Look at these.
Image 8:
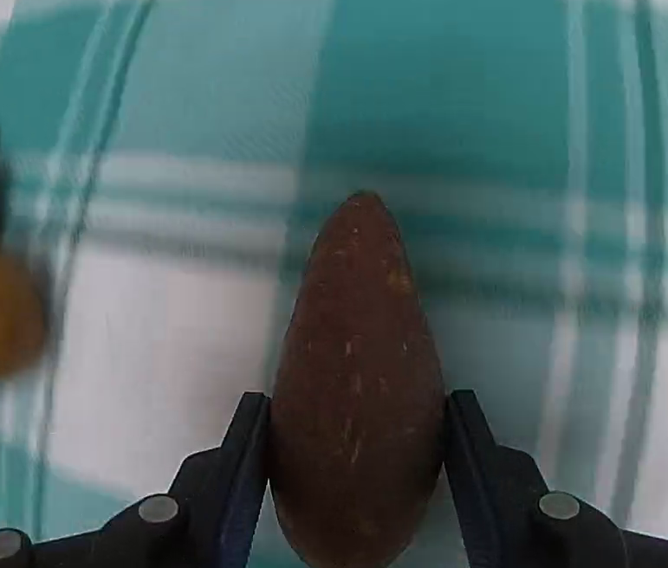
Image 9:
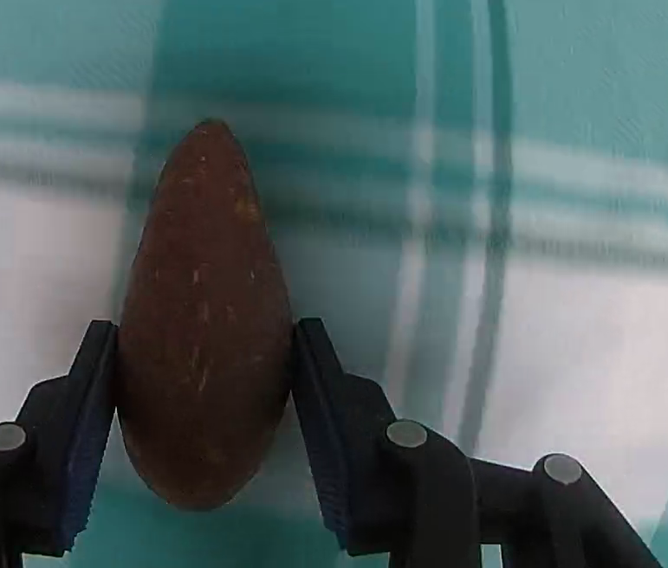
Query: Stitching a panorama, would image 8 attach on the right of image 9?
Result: no
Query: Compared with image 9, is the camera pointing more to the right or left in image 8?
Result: left
